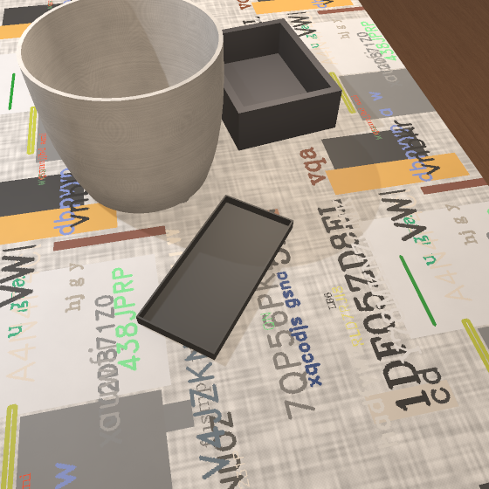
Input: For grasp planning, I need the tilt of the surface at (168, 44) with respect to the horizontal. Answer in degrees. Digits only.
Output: 87
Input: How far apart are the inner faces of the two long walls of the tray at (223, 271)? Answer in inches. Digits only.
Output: 2.7
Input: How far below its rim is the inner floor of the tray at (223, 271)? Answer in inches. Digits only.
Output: 0.4
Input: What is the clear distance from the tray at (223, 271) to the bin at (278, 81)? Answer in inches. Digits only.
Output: 3.0
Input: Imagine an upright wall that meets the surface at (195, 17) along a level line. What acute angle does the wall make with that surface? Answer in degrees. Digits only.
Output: 0
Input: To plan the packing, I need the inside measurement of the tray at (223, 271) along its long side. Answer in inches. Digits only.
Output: 6.0
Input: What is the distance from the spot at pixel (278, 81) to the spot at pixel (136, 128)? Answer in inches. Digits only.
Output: 11.0
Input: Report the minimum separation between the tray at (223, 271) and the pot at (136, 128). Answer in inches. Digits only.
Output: 1.1
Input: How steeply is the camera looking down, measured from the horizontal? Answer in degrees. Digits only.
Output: 52
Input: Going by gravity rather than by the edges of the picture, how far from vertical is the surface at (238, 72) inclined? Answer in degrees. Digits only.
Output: 90
